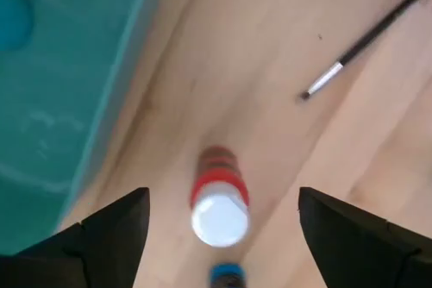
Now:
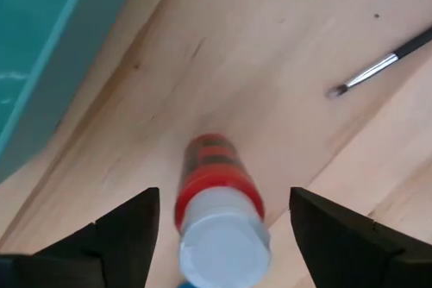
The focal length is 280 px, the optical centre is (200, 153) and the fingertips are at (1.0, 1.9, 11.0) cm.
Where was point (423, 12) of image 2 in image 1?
[354, 28]
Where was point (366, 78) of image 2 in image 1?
[322, 84]
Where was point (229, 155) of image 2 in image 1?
[227, 160]
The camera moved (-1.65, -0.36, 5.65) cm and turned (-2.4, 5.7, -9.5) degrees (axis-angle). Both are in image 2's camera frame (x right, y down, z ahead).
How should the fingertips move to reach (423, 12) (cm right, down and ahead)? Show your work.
Match in image 1: (354, 28)
Lens distortion: small
Without the rotation = (354, 28) rotated by (2.4, -5.7, 9.5) degrees = (340, 45)
Parallax in x = 340 - 423 = -83 px
Pixels from centre = 340 - 200 = 140 px
Depth = (focal length · move right - pixels from centre · move ahead) / parallax = (280 · (-1.65) - 140 · 5.65) / (-83) = (-462 - 791) / (-83) = -1253 / (-83) = 15.1 cm
Right of the camera ≈ 12.2 cm
Down from the camera ≈ -7.7 cm
From the fingertips = (right, down, depth) - fingertips = (12.2, -7.7, 15.1) - (1.0, 1.9, 11.0) = (11.2, -9.6, 4.1) cm
Would closing now pinch that exact spot? no
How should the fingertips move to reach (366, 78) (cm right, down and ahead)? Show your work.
Match in image 1: (322, 84)
Lens distortion: small
Without the rotation = (322, 84) rotated by (2.4, -5.7, 9.5) degrees = (301, 93)
Parallax in x = 301 - 366 = -65 px
Pixels from centre = 301 - 200 = 101 px
Depth = (focal length · move right - pixels from centre · move ahead) / parallax = (280 · (-1.65) - 101 · 5.65) / (-65) = (-462 - 570.65) / (-65) = -1032.65 / (-65) = 15.9 cm
Right of the camera = (x - centre x) · depth / focal length = (366 - 200) · 15.9 / 280 = 9.4 cm
Down from the camera = (y - centre y) · depth / focal length = (78 - 153) · 15.9 / 280 = -4.3 cm
From the fingertips = (right, down, depth) - fingertips = (9.4, -4.3, 15.9) - (1.0, 1.9, 11.0) = (8.4, -6.2, 4.9) cm
Would closing now pinch that exact spot? no
